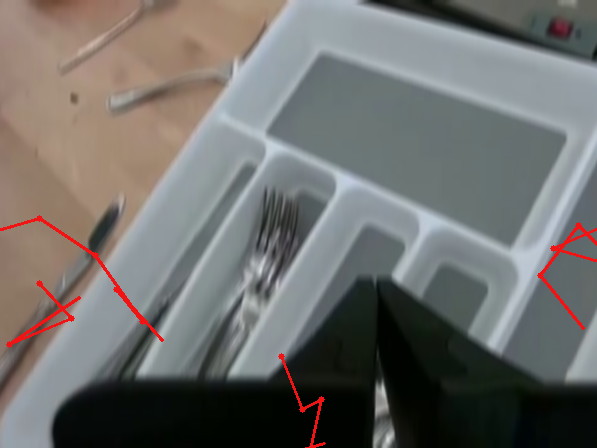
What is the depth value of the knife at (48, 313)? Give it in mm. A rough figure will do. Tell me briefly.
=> Close to 352mm.
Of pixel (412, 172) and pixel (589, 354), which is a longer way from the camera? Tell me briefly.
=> Pixel (412, 172) is the farther one.
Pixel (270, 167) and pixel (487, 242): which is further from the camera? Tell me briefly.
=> Pixel (270, 167), it's more distant.
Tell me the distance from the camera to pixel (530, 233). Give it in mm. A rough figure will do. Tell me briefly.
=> It's about 244mm away.
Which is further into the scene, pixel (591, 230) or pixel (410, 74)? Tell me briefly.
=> Pixel (410, 74), I'd say.
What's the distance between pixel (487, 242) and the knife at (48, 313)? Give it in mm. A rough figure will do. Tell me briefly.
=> I get 349mm.
